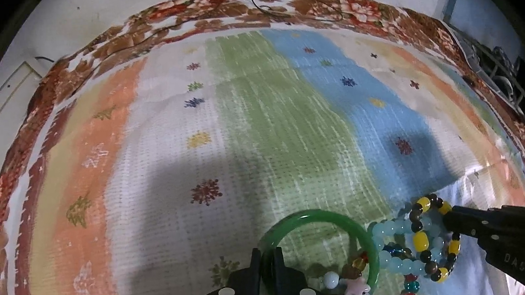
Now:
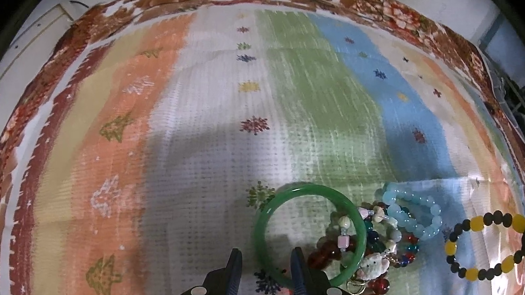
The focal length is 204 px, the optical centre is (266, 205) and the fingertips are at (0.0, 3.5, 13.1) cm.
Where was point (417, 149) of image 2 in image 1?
[405, 164]
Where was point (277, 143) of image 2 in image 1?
[233, 210]
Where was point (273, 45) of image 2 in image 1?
[225, 77]
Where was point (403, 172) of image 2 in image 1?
[391, 199]
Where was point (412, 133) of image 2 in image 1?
[396, 145]
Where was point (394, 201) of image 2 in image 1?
[382, 246]
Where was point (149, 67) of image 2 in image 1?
[103, 131]
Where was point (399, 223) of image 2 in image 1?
[390, 273]
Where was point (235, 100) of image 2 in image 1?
[184, 161]
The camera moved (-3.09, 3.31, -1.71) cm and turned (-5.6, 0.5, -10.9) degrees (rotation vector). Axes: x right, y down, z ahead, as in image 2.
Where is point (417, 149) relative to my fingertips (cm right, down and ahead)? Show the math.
In image 1: (405, 164)
Lens distortion: too large to triangulate
Depth by eye ≈ 17.3 cm
Right of the camera ≈ 16.9 cm
Down from the camera ≈ -6.2 cm
From the fingertips = (right, down, depth) − fingertips = (16.9, -6.2, 17.3) − (0.0, 3.5, 13.1) = (16.9, -9.7, 4.2) cm
Would the fingertips close on that exact spot? no
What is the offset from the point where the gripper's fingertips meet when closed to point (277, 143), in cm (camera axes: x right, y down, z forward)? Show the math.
In image 1: (233, 210)
Lens distortion: small
With the camera's turn undone = (233, 210) rotated by (5.6, -0.5, 10.9) degrees = (233, 184)
Shift in x = 233 − 277 = -44 px
Pixels from centre = 233 − 266 = -33 px
Depth = (focal length × move right − pixels from centre × move ahead) / shift = (204 × (-3.09) − (-33) × (-1.71)) / (-44) = (-630.36 − 56.43) / (-44) = -686.79 / (-44) = 15.6 cm
Right of the camera ≈ 0.9 cm
Down from the camera ≈ -4.9 cm
From the fingertips = (right, down, depth) − fingertips = (0.9, -4.9, 15.6) − (0.0, 3.5, 13.1) = (0.9, -8.4, 2.5) cm
Would the fingertips close on that exact spot? no
